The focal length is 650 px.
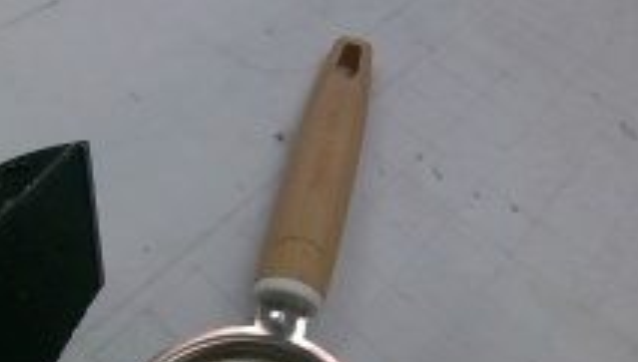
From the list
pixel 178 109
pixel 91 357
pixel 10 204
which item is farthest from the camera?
pixel 178 109

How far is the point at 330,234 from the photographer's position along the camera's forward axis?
197 millimetres

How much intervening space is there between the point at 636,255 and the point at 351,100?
11.5 centimetres

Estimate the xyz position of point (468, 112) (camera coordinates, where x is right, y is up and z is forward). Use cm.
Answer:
(6.0, 2.8, 26.2)

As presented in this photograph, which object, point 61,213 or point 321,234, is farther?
point 321,234

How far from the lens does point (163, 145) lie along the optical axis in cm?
23.0

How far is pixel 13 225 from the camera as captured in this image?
0.076 meters

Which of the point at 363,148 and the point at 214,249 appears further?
the point at 363,148

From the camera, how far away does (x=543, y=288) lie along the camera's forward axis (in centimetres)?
21.8

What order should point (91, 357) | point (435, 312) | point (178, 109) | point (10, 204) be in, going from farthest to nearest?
point (178, 109)
point (435, 312)
point (91, 357)
point (10, 204)

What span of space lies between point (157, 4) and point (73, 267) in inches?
8.14

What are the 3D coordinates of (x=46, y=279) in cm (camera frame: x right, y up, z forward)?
(-3.4, -1.2, 8.2)

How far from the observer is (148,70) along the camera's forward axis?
0.250m

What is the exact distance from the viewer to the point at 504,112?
265 millimetres

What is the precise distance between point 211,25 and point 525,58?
0.139 meters

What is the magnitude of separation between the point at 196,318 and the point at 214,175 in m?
0.053

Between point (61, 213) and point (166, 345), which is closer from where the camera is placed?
point (61, 213)

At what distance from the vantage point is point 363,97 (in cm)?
24.1

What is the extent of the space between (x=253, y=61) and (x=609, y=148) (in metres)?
0.148

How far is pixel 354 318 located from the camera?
0.660 ft

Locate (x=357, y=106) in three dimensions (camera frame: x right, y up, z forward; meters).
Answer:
(0.014, 0.027, 0.235)

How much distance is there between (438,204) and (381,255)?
1.23 inches

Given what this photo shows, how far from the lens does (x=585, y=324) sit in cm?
21.2
